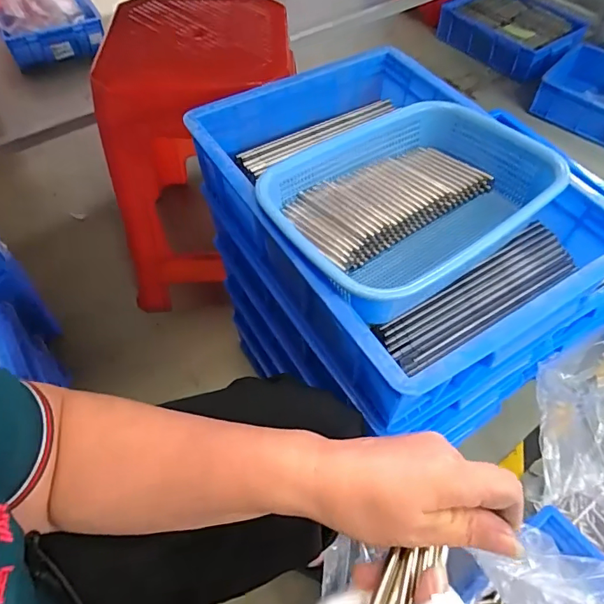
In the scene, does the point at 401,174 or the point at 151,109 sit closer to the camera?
the point at 401,174

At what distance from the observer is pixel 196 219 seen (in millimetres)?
1172

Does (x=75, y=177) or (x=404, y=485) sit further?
(x=75, y=177)

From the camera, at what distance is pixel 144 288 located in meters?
0.902

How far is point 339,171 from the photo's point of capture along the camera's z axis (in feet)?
1.697

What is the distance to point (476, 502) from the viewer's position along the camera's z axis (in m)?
0.259

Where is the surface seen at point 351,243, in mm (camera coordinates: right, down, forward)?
(49, -58, 455)

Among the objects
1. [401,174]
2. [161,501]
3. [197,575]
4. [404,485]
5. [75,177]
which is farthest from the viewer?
[75,177]

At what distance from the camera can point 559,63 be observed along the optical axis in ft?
4.666

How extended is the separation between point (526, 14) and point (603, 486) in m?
1.652

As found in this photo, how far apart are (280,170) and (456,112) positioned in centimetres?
22.7

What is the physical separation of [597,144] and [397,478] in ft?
4.636

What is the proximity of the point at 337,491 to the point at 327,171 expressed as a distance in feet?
1.151

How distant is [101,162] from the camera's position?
108.8 cm

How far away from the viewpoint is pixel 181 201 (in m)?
1.145

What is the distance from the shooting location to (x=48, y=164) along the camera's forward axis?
111.4cm

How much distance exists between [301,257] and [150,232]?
1.712 feet

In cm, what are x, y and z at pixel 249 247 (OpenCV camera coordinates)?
(-6.2, -6.4, 54.3)

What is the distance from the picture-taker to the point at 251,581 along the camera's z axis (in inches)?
15.25

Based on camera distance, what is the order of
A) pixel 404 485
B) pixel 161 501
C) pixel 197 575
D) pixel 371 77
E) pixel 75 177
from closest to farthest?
pixel 404 485, pixel 161 501, pixel 197 575, pixel 371 77, pixel 75 177

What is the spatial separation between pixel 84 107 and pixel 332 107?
913 mm

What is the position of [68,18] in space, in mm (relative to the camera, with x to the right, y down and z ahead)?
(-692, -841, 1373)

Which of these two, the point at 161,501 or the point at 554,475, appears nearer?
the point at 161,501
